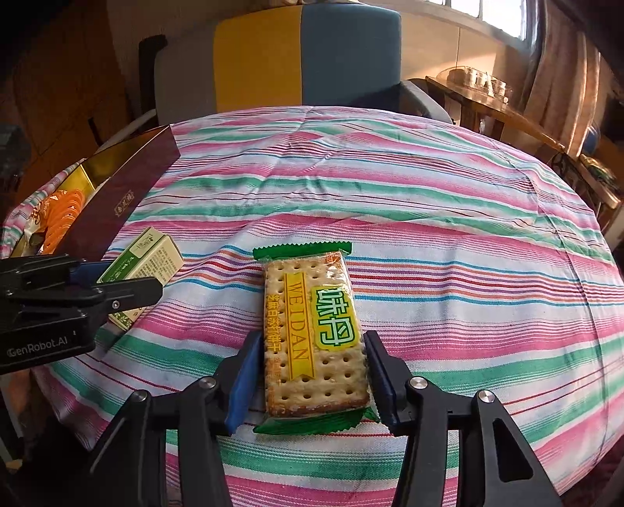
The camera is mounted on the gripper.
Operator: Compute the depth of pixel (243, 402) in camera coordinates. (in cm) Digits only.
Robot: 7.9
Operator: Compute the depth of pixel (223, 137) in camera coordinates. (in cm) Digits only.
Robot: 30.4
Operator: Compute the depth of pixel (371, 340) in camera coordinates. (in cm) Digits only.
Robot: 10.3
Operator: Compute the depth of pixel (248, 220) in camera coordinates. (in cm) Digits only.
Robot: 18.9
